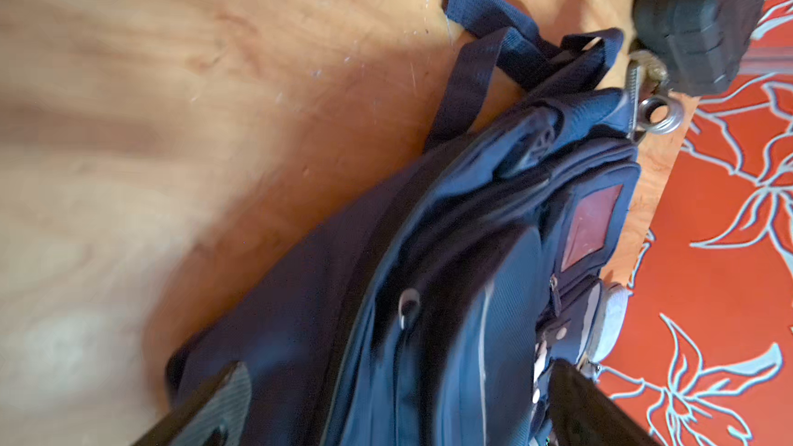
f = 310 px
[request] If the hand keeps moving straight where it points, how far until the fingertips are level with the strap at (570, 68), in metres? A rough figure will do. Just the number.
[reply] 0.18
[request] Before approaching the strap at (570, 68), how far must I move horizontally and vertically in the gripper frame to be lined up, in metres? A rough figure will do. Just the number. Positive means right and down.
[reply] [0.13, -0.07]
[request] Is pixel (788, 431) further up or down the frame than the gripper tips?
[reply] down
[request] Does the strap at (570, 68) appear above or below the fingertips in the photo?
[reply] above
